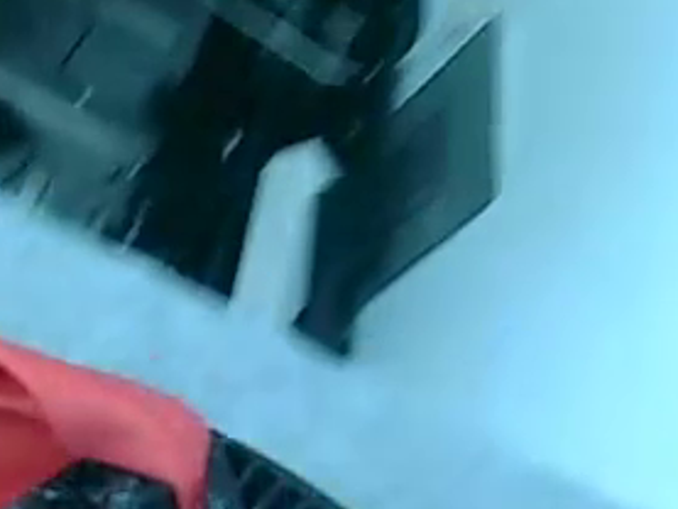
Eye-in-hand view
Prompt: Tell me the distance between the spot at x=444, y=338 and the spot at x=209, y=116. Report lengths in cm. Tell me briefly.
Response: Estimated: 57.3 cm.

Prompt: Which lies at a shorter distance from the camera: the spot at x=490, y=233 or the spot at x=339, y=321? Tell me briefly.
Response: The spot at x=490, y=233, it seems.

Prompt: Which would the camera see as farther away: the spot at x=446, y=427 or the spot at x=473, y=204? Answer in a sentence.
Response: It would be the spot at x=473, y=204.

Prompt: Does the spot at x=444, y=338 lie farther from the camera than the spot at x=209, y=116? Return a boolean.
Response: False

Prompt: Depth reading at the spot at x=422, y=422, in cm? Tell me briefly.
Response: 47.4 cm.

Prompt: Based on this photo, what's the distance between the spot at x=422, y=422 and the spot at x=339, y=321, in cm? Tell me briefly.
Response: Roughly 93.2 cm in a straight line.

